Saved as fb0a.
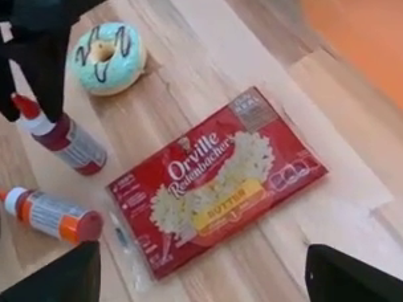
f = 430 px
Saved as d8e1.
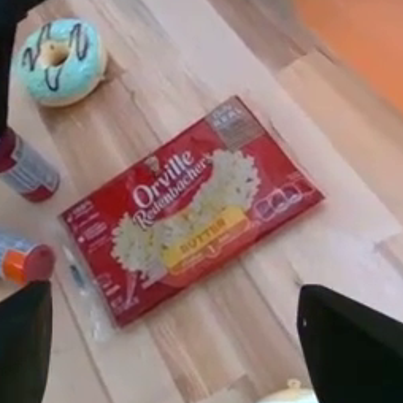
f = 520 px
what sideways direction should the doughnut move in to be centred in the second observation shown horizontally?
Right.

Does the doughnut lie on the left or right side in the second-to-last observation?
Left.

